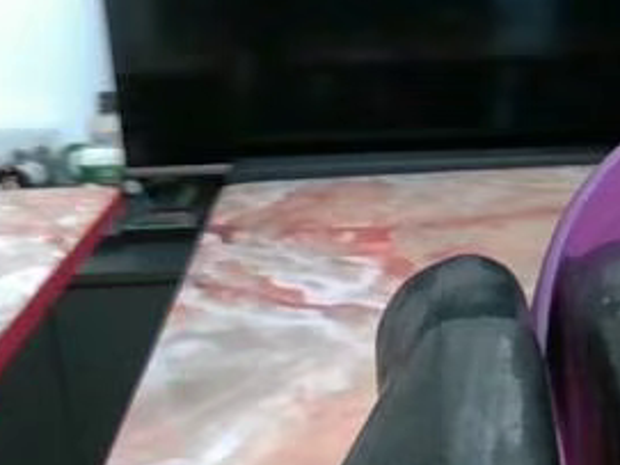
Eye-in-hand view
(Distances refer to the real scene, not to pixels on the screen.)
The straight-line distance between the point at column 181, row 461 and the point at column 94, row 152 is 1.092m.
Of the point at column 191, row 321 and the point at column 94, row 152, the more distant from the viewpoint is the point at column 94, row 152.
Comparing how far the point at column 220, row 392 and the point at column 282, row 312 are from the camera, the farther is the point at column 282, row 312.
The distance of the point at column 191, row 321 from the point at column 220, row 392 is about 0.106m.
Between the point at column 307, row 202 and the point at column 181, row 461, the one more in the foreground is the point at column 181, row 461.
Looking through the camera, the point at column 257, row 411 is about 0.469m away.
